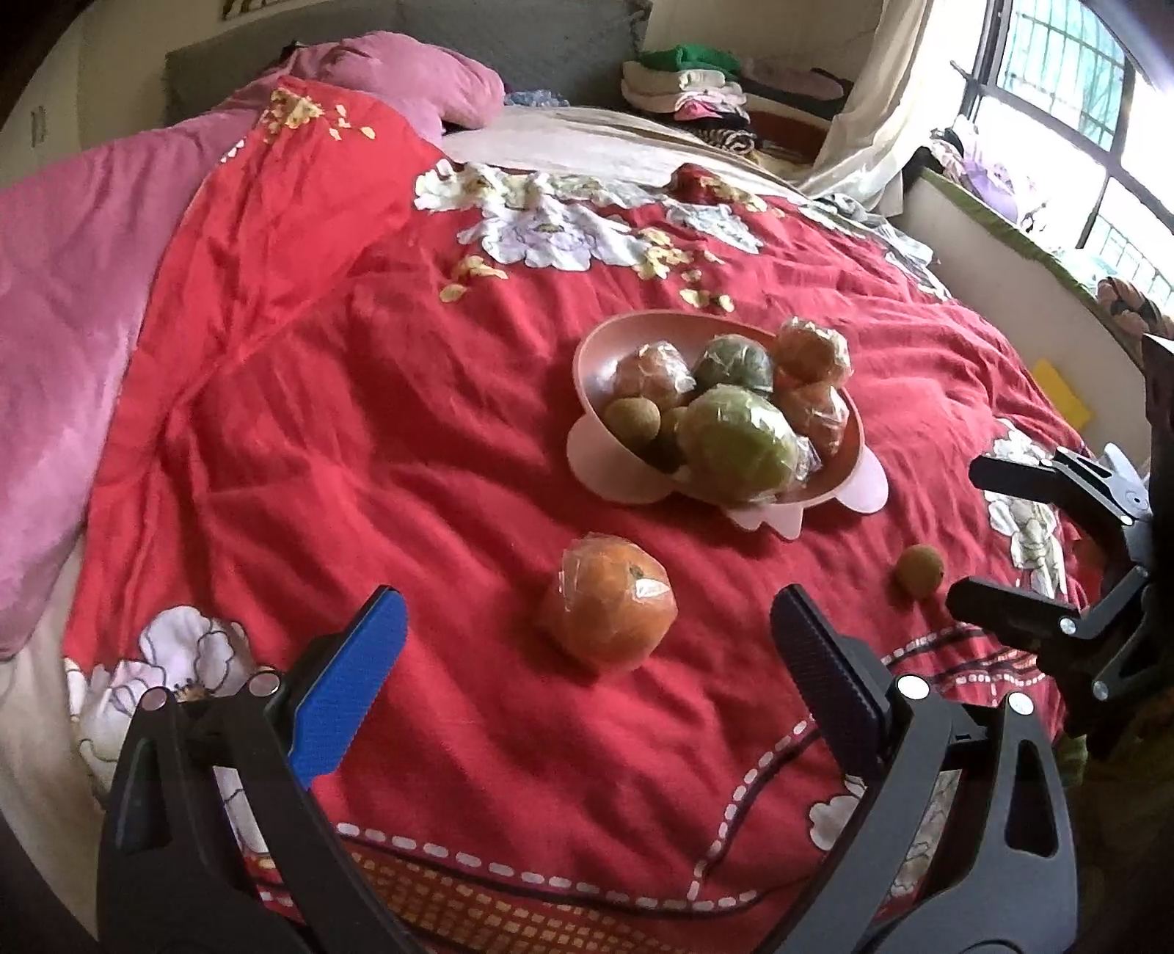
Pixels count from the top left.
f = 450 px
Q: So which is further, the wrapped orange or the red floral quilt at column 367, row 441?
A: The red floral quilt, it's more distant.
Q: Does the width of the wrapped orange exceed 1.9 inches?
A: No.
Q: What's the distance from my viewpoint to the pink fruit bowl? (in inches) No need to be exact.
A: Somewhere near 9 inches.
